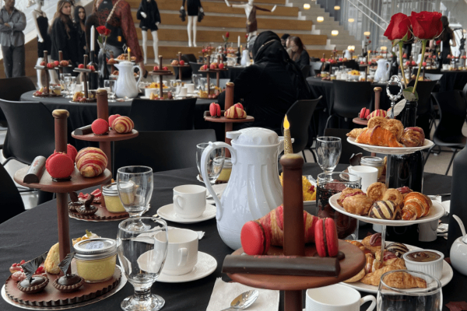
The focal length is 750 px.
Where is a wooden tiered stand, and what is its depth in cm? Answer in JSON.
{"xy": [63, 186], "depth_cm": 134.0}
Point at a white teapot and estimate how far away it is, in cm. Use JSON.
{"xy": [246, 180], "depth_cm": 151.5}
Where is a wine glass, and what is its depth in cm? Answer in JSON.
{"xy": [135, 190], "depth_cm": 166.2}
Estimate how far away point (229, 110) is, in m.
2.151
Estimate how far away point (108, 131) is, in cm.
176.8
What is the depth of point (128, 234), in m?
1.286
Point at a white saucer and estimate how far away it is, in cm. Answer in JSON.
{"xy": [195, 273], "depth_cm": 145.9}
